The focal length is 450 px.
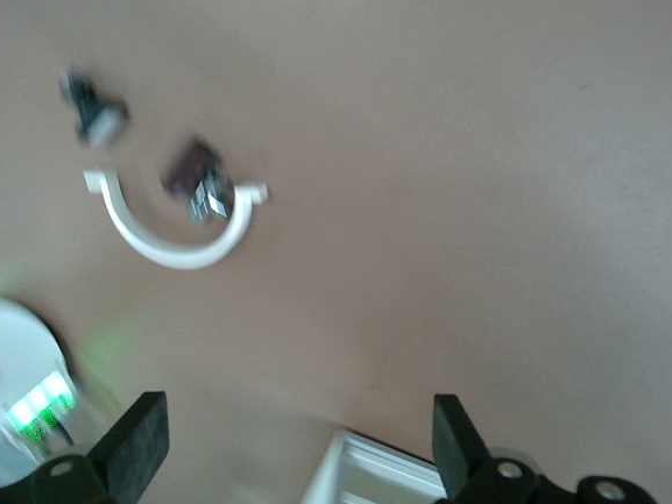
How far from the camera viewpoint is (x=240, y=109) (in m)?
0.441

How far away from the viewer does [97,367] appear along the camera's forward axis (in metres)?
0.614

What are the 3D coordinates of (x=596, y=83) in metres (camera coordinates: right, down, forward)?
(0.221, -0.143, 0.382)

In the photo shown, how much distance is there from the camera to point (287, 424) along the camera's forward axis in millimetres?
596

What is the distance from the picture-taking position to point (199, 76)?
17.12 inches

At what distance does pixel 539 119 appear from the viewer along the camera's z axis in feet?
1.315

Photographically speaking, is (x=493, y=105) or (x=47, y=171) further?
(x=47, y=171)

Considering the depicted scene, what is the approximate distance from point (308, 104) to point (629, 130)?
28.7 cm

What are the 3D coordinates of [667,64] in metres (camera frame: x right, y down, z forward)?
(0.271, -0.153, 0.369)

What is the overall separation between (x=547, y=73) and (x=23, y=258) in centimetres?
62.3

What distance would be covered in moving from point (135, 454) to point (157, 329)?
18.76 inches

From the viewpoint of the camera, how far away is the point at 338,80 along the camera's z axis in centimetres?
41.5

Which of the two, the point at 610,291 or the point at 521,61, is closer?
the point at 521,61

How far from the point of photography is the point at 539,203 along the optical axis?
1.409 ft

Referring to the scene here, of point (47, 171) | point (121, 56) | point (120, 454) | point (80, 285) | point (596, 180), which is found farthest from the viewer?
point (80, 285)

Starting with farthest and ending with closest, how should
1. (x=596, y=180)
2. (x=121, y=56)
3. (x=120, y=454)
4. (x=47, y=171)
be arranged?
(x=47, y=171), (x=121, y=56), (x=596, y=180), (x=120, y=454)

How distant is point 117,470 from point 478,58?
39.7 centimetres

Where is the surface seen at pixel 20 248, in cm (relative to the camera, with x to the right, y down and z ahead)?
(-39.6, -0.4, 55.4)

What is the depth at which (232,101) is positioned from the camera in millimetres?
439

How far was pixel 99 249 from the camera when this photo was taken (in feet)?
1.758

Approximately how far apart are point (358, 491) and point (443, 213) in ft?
1.102

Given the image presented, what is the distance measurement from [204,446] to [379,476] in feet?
0.827

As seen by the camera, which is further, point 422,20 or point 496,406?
point 496,406
